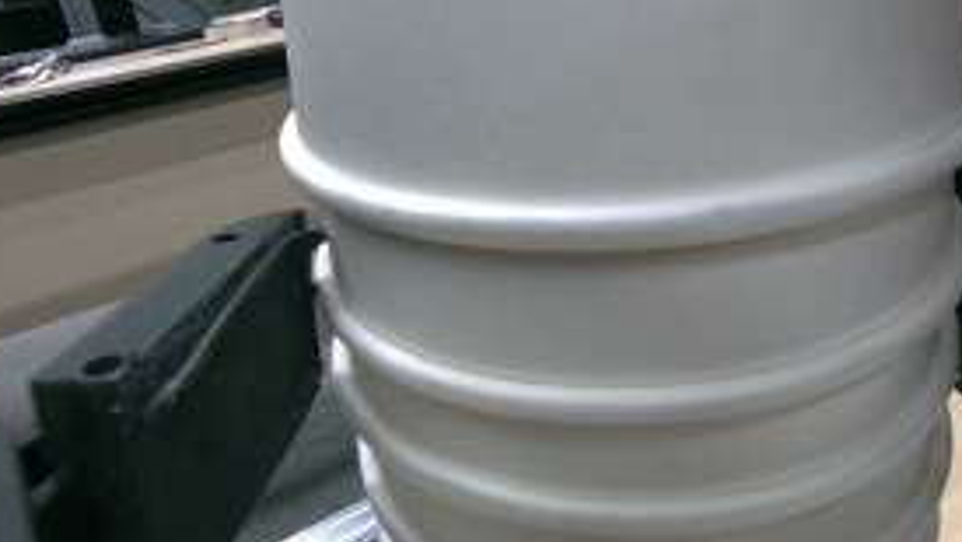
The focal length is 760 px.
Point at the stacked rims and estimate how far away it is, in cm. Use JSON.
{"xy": [641, 347], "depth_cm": 6.0}
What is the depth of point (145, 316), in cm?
7.0
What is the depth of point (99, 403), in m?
0.060
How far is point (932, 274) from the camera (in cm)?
7.0
